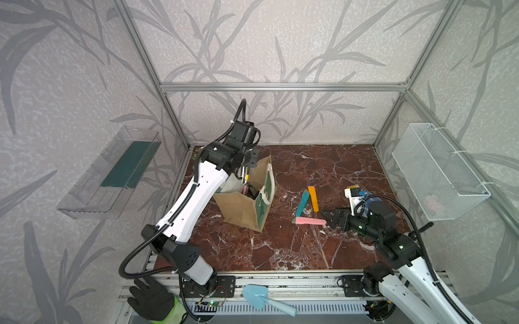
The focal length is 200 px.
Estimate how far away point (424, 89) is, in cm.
88.6
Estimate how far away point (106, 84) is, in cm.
68.1
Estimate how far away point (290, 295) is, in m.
0.74
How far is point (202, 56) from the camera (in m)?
0.88
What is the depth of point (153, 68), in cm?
88.5
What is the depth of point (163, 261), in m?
0.82
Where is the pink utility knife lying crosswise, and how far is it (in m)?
(296, 219), 0.907 m
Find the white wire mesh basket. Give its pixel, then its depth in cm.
(452, 192), 60.8 cm
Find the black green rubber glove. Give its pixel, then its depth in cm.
(178, 313), 69.6 cm
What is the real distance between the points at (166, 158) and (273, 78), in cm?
69.6
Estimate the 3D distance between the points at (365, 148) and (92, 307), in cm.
138.7
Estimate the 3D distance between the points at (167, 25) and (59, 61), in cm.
39.3
